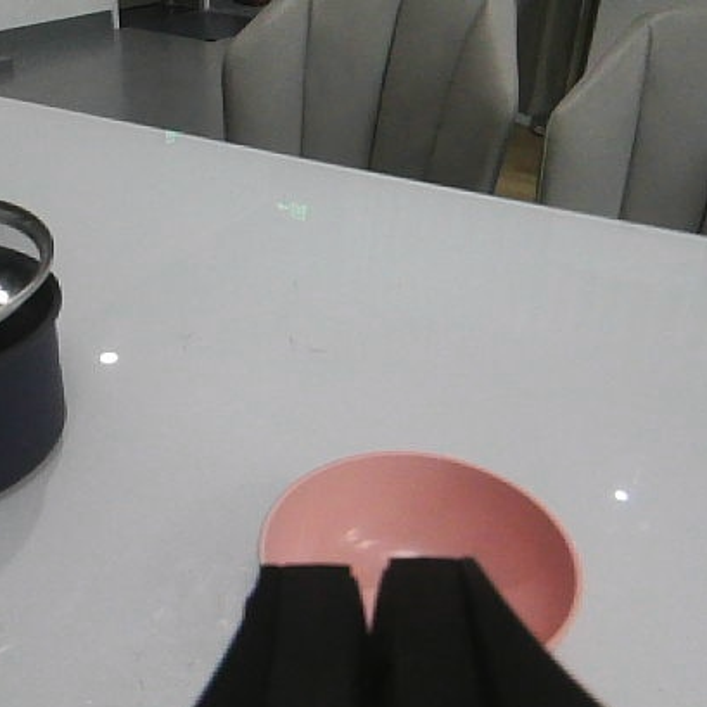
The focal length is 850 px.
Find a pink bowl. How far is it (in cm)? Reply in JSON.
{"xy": [363, 510], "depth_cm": 40.7}
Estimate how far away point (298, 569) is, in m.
0.10
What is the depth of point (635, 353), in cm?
62.9
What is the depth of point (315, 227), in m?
0.79
